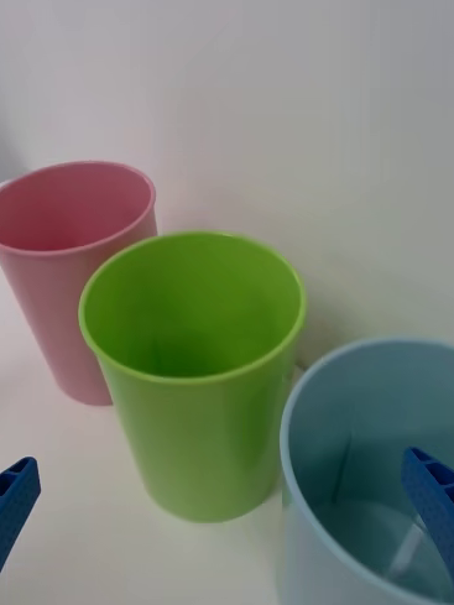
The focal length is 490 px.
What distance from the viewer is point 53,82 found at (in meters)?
0.713

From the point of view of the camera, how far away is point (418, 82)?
1.093 ft

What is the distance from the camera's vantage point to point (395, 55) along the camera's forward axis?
0.336 m

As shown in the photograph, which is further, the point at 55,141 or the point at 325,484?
the point at 55,141

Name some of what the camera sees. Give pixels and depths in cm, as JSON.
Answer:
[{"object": "blue bin", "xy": [354, 585], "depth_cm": 22.5}, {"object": "green bin", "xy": [192, 387], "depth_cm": 30.1}, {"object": "pink bin", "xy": [64, 259], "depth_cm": 40.1}]

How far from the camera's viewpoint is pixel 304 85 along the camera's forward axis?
401mm

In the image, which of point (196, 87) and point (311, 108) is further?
point (196, 87)

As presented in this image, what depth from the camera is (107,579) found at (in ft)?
1.358

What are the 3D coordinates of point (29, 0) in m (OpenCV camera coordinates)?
(-0.265, -0.404, 0.661)

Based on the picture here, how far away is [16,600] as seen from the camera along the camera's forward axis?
1.315 ft

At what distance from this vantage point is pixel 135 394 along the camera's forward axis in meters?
0.320

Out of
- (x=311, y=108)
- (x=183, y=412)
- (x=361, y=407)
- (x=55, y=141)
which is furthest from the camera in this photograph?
(x=55, y=141)

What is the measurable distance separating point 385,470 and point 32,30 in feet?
2.364

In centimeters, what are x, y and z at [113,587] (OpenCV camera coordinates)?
(-10.0, 25.0, 40.9)

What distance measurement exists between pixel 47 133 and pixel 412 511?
0.761m

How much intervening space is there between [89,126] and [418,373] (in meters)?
0.568

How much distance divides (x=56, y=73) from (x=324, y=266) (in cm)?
49.4

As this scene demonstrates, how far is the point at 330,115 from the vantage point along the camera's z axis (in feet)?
1.299
